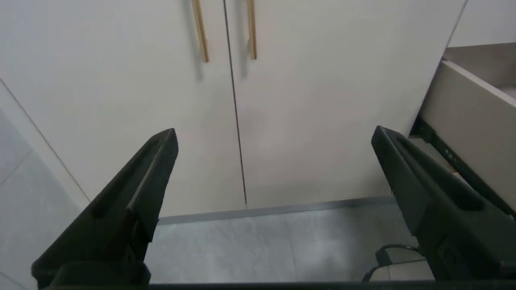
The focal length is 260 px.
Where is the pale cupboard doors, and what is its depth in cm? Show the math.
Position in the image: (323, 121)
Opposite edges: (238, 103), (420, 103)
Apparent span = 420 - 238 = 182 px
True span ≈ 39.6 cm
Depth = focal length · true span / apparent span = 260 · 39.6 / 182 = 56.6 cm
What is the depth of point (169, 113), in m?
0.52
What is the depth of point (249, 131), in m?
0.57
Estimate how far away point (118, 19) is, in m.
0.41
